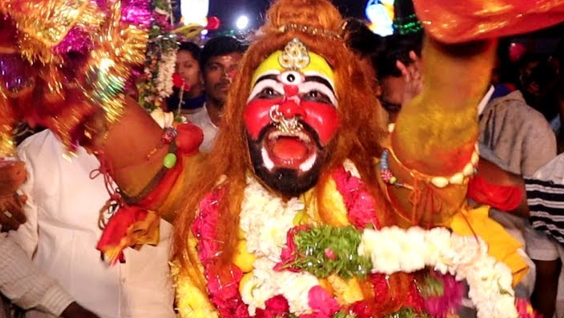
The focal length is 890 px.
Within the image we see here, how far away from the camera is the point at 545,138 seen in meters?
5.09

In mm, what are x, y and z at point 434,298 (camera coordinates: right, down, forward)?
(451, 411, 2688)

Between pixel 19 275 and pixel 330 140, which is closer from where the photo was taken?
pixel 330 140

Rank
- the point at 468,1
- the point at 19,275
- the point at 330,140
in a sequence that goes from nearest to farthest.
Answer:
the point at 468,1
the point at 330,140
the point at 19,275

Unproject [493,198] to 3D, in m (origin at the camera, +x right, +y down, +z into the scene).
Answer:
(0.71, 0.13, 3.03)

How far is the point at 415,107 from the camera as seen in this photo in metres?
2.52

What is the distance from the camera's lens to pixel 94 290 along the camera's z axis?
12.8ft

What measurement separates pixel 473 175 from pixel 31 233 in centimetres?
207

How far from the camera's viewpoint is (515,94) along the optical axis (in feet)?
18.0

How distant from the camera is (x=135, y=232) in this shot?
3431 mm

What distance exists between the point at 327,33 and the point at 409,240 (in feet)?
2.78

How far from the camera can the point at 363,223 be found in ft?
9.30

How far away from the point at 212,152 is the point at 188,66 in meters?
3.53

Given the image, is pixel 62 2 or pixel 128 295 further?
pixel 128 295

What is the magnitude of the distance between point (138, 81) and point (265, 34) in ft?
2.28

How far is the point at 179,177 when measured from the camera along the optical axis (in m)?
3.07

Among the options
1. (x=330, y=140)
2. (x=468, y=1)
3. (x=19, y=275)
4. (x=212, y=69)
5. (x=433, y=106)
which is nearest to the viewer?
(x=468, y=1)

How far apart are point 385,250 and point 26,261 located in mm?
1855

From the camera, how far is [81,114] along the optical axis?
2779 mm

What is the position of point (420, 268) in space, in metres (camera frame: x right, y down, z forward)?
(0.40, 0.31, 2.61)

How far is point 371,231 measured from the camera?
2.63 metres

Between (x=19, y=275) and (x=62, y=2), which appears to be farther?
(x=19, y=275)

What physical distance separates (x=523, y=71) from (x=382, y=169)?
4.58 m
